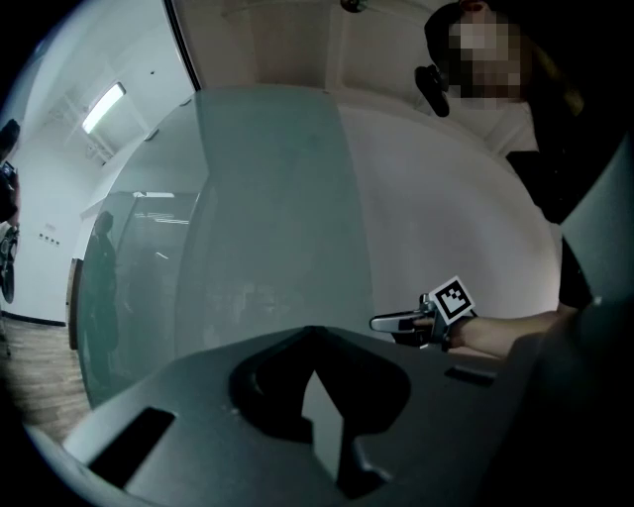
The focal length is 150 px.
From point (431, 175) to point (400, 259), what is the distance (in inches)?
24.45

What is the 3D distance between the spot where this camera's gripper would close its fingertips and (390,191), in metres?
0.681

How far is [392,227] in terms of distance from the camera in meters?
0.548

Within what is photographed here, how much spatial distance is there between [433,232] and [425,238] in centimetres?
6.9

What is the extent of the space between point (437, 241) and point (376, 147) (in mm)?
599

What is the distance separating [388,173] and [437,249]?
421mm

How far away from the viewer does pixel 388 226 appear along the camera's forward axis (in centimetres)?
54.7

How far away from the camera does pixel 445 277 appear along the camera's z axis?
51.8 cm

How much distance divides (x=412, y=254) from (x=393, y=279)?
14.1 cm

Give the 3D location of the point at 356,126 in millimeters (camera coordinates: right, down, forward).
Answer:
(253, -811, 760)

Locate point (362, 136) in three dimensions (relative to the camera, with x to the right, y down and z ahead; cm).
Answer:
(27.0, -69.5, 72.5)

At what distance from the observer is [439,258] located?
21.13 inches

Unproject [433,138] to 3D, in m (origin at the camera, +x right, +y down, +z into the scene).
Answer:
(0.959, -0.952, 0.849)

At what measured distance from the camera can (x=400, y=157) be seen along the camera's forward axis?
698 mm

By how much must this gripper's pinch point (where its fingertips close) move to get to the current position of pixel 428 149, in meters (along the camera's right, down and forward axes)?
(0.782, -0.795, 0.666)

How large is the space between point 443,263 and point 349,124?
960 millimetres

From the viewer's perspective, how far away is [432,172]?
2.278ft

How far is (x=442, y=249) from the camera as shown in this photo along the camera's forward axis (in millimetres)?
553

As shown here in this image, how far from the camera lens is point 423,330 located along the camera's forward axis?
25.5cm

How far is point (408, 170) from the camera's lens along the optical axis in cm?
67.0
